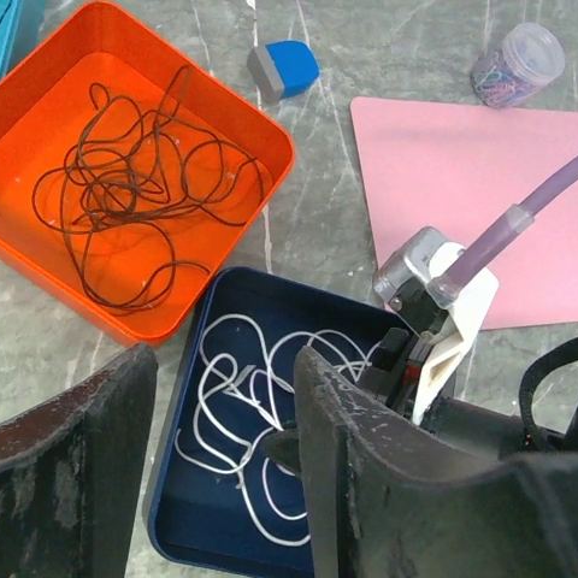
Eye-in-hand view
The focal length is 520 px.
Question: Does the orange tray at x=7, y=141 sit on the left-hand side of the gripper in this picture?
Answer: Yes

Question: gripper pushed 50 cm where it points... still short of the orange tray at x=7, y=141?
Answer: No

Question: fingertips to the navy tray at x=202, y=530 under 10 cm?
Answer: No

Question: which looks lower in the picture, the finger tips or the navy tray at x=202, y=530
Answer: The navy tray at x=202, y=530

